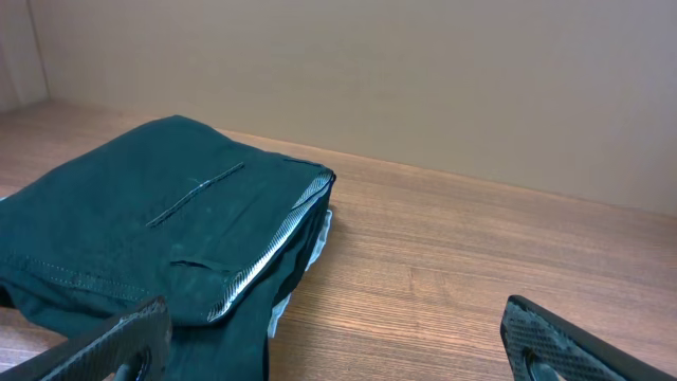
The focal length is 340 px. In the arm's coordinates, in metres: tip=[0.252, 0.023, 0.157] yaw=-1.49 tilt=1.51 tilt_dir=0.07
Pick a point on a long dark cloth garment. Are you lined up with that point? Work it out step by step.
Long dark cloth garment: pixel (177, 216)
Going straight down, the gripper lands: below the image
Gap right in the image ~ -0.115 m
Gap up in the image ~ 0.168 m
Image right, in the arm's axes = (cos(yaw), sin(yaw)) = (cos(-1.49), sin(-1.49)) = (0.081, -0.997)
Image up, in the arm's axes = (-sin(yaw), cos(yaw)) = (0.997, 0.081)
Move = gap right * image right + gap up * image up = -0.115 * (0.081, -0.997) + 0.168 * (0.997, 0.081) = (0.158, 0.128) m
Goal = tip + move = (0.252, 0.023) + (0.158, 0.128) = (0.410, 0.151) m
Distance to move = sqrt(0.158**2 + 0.128**2) = 0.203 m
Lined up (within 0.02 m)? 0.203 >= 0.02, so no
